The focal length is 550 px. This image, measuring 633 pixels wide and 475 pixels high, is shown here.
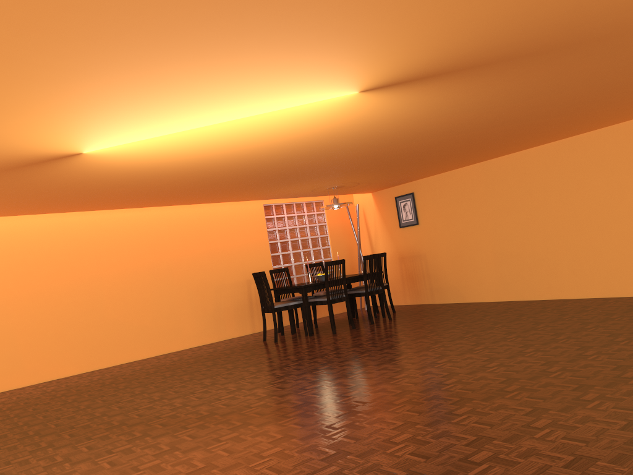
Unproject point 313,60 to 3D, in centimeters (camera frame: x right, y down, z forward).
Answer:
(-2, -79, 245)

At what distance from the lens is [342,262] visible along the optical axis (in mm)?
6193

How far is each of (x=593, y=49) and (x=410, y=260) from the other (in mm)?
5066

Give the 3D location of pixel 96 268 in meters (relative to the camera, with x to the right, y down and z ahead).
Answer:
(-2.50, 0.35, 6.21)

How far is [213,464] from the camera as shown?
244 cm

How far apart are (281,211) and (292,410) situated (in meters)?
4.88

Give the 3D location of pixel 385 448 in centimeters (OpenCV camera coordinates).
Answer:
(29, 89, 232)

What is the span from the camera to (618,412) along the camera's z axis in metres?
2.32

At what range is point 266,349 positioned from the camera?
18.7ft

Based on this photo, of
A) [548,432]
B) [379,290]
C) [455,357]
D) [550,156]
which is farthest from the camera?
[379,290]

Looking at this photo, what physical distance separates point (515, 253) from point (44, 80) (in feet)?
18.1

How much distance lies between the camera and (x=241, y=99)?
2.85 m

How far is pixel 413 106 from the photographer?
11.5ft

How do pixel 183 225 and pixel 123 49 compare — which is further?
pixel 183 225

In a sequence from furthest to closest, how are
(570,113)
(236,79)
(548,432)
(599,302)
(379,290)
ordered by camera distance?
1. (379,290)
2. (599,302)
3. (570,113)
4. (236,79)
5. (548,432)

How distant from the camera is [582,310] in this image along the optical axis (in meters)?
5.07

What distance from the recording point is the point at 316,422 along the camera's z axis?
2840 mm

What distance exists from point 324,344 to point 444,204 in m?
2.83

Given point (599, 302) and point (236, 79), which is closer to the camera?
point (236, 79)

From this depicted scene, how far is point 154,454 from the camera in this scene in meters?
2.71

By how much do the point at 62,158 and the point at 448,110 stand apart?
2.57 meters

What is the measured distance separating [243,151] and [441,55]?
1.85 metres

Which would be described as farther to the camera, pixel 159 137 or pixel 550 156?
pixel 550 156
